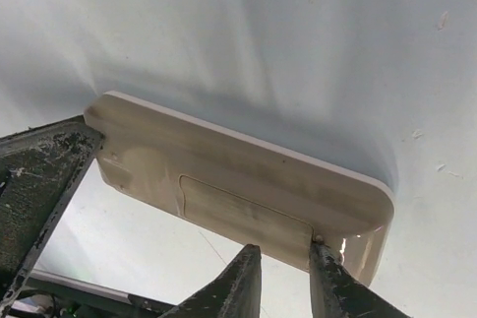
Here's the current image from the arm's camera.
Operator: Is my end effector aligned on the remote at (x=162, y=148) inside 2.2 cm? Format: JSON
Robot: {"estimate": false}
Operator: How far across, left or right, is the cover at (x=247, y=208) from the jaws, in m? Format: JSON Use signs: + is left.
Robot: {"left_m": 0.014}
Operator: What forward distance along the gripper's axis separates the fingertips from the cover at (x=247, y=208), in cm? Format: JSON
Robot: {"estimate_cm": 1.4}
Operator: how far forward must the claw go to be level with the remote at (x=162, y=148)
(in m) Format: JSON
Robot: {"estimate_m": 0.037}
